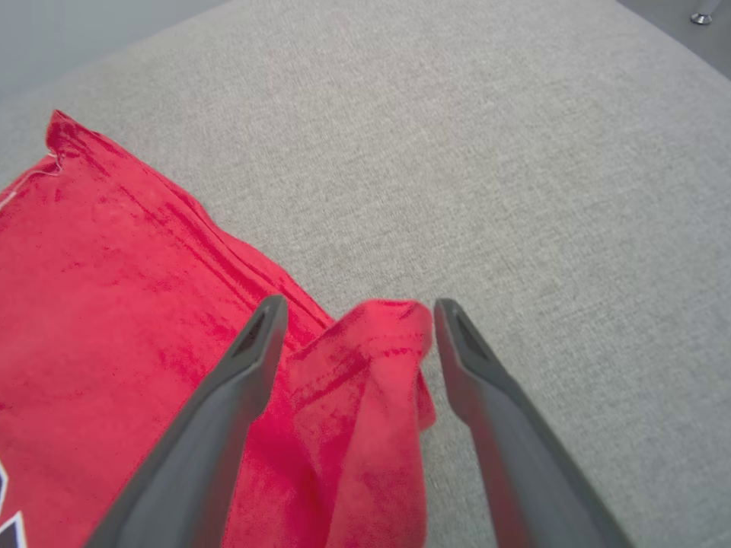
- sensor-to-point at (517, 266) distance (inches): 6.2
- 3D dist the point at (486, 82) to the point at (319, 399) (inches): 7.7
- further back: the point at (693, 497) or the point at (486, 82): point at (486, 82)
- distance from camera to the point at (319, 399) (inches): 5.2
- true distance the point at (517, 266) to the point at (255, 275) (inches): 4.5
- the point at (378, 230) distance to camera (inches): 6.9
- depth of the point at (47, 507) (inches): 5.3
